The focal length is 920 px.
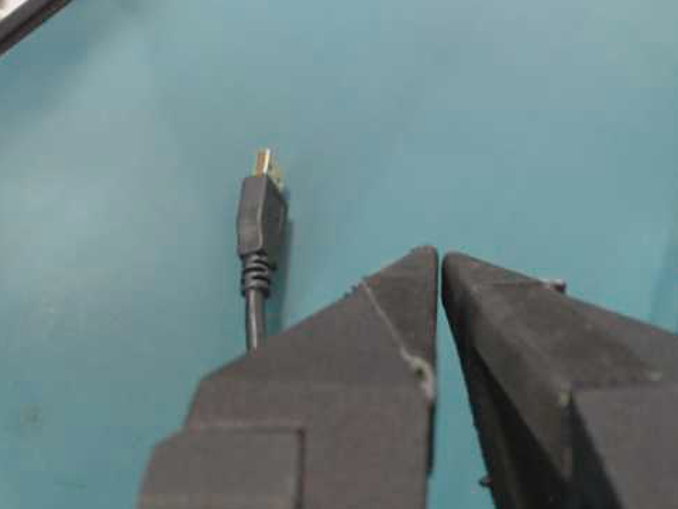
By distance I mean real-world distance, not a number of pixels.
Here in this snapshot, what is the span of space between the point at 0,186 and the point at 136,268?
49mm

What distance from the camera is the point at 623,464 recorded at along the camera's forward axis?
2.67 inches

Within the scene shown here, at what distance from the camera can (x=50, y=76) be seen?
30.9 centimetres

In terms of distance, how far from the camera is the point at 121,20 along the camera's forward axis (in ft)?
1.088

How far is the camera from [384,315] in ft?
0.331

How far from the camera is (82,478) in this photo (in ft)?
0.750

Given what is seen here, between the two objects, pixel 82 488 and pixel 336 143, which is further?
pixel 336 143

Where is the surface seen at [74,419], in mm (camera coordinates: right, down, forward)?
(-68, 42, 238)

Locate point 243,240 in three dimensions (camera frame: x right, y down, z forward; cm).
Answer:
(-2.8, -0.4, 27.0)

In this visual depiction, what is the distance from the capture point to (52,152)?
289 mm

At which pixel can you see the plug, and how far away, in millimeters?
[261, 215], 275 millimeters

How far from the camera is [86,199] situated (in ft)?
0.921

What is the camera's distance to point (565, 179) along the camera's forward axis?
329 mm

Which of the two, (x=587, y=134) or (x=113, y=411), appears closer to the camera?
(x=113, y=411)

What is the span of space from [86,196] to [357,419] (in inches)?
8.85

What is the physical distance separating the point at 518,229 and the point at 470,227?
17mm

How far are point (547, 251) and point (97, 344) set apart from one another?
14.8cm

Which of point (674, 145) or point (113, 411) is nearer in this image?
point (113, 411)
